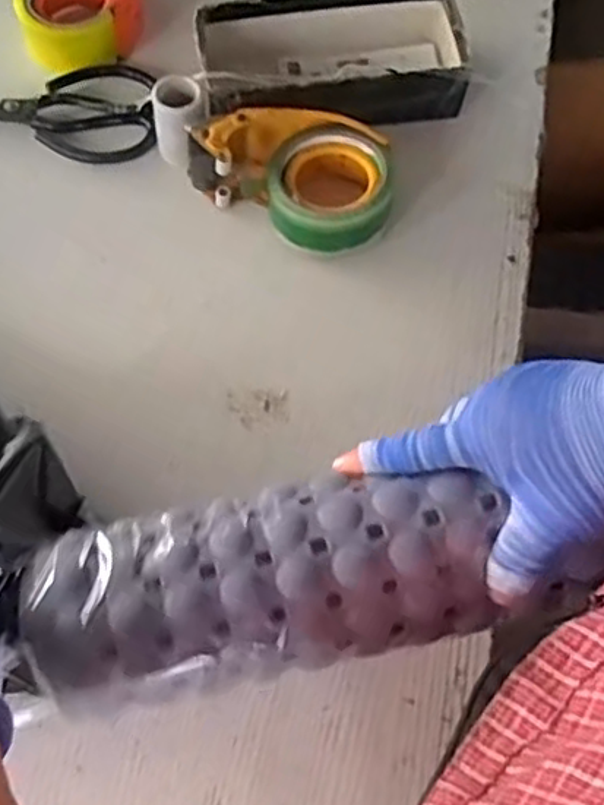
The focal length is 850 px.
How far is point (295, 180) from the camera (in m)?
0.640
